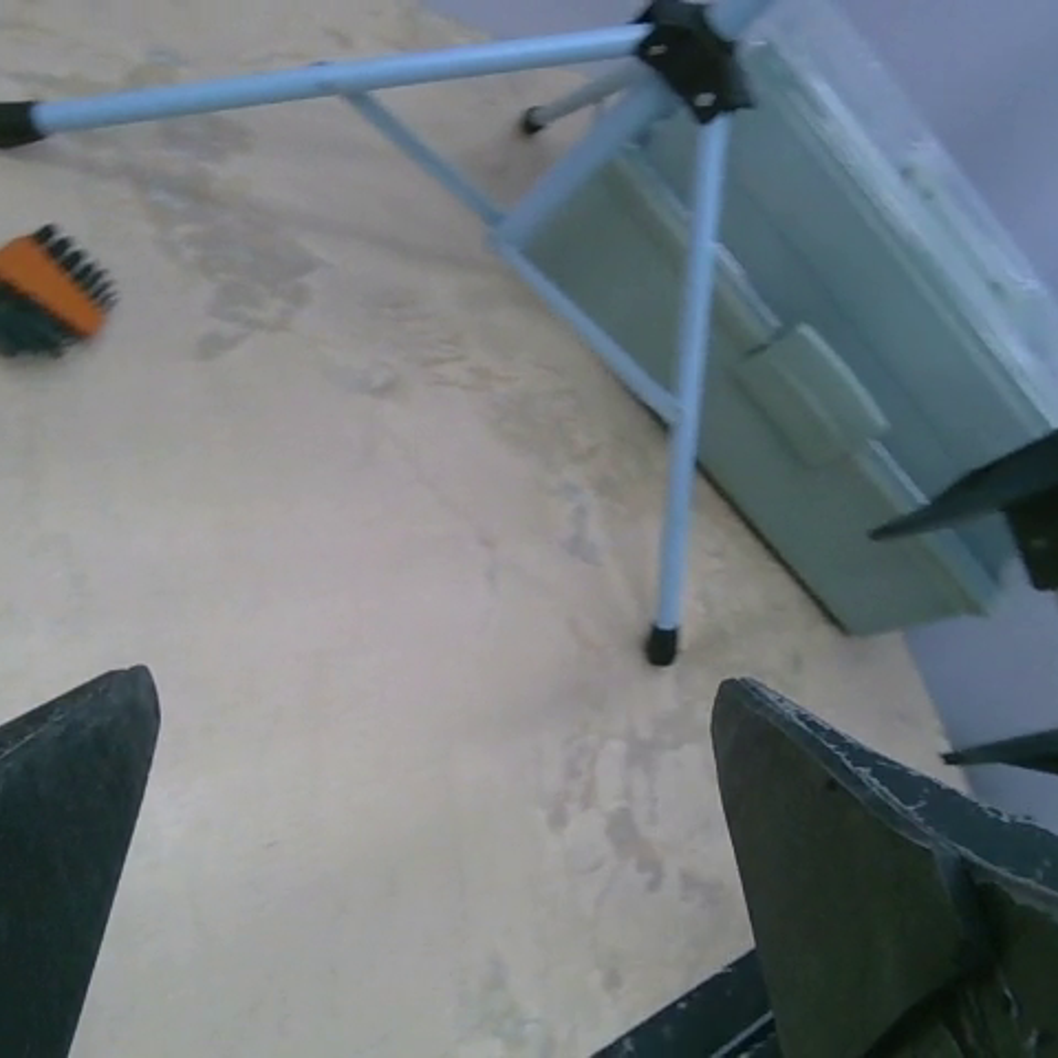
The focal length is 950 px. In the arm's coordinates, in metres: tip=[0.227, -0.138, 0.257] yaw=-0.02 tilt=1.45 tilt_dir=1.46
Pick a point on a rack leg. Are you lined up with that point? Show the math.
Rack leg: at (710, 153)
Going straight down, the gripper lands at: (8, 932)
Gap right in the image: about 0.179 m
Gap up in the image: about 0.342 m
Image right, in the arm's axes = (cos(yaw), sin(yaw)) = (cos(-0.02), sin(-0.02)) = (1.000, -0.020)
Image up, in the arm's axes = (-sin(yaw), cos(yaw)) = (0.020, 1.000)
Move = gap right * image right + gap up * image up = 0.179 * (1.000, -0.020) + 0.342 * (0.020, 1.000) = (0.186, 0.338) m
Target = tip + move = (0.227, -0.138) + (0.186, 0.338) = (0.413, 0.200) m
Length of the move = sqrt(0.186^2 + 0.338^2) = 0.386 m
Lined up (within 0.02 m)? 0.386 >= 0.02, so no
